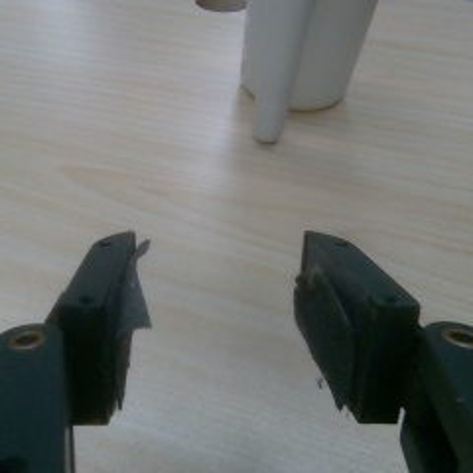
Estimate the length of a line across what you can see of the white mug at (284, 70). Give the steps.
Actual span ≈ 6.7 cm
Endpoints: (241, 70), (351, 70)
Span in pixels = 351 - 241 = 110 px
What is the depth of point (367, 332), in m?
0.07
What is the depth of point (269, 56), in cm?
20.9
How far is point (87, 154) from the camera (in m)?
0.24
